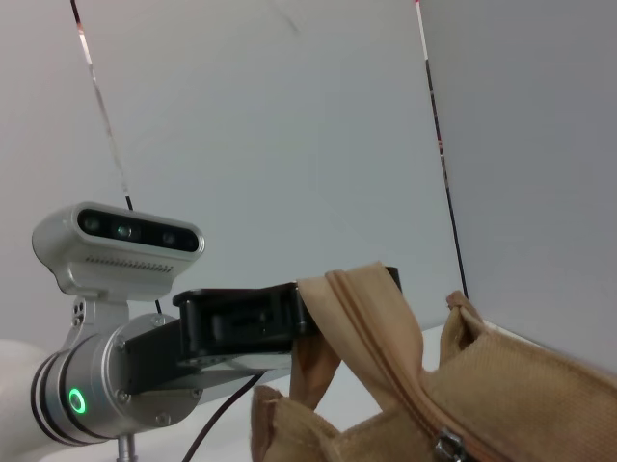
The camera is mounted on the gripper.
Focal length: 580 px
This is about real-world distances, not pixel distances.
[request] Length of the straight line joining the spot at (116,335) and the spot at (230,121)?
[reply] ~49.4 centimetres
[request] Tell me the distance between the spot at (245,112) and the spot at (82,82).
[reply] ~19.3 centimetres
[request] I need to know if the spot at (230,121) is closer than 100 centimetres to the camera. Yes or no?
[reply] yes
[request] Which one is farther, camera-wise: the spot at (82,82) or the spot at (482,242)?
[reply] the spot at (482,242)
